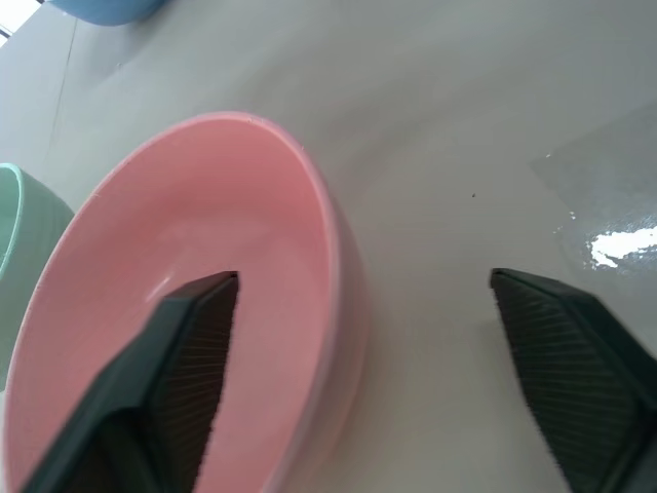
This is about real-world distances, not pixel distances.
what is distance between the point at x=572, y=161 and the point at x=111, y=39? ~16.6 in
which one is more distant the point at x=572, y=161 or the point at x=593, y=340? the point at x=572, y=161
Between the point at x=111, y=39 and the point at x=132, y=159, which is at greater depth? the point at x=111, y=39
